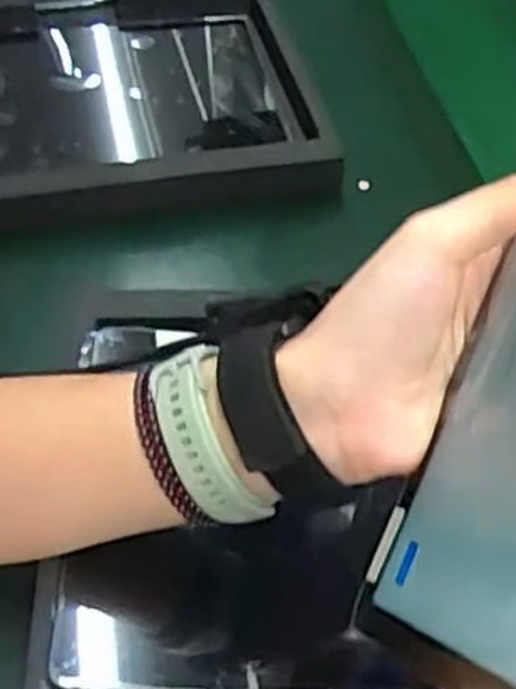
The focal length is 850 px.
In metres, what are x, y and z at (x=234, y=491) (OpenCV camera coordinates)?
(-0.008, 0.049, 0.291)

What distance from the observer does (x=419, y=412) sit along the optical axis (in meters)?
0.276

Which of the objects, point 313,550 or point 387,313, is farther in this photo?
point 313,550

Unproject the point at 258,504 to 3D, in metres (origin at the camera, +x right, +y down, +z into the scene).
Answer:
(0.000, 0.054, 0.298)

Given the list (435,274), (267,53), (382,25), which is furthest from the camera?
(382,25)

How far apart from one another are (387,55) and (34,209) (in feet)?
1.196

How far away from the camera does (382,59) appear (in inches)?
28.10

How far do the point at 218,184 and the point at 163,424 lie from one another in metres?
0.257

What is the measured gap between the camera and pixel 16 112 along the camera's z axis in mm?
560

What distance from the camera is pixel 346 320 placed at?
27.0 centimetres

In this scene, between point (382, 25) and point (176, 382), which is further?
point (382, 25)

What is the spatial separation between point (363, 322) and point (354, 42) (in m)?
0.512

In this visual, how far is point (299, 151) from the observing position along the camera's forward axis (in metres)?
0.526

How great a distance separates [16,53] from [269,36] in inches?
7.36

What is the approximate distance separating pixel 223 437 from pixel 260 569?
0.191 metres

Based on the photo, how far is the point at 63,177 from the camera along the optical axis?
19.88 inches

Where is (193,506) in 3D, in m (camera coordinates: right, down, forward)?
(-0.022, 0.055, 0.300)

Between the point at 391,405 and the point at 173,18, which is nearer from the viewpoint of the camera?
the point at 391,405

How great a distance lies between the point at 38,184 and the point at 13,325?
0.280 feet

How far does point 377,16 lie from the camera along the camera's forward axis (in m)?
0.712

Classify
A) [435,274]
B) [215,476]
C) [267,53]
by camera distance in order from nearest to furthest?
[435,274] → [215,476] → [267,53]

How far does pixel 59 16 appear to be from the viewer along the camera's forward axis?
2.042 feet

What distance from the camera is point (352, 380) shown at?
0.878 ft
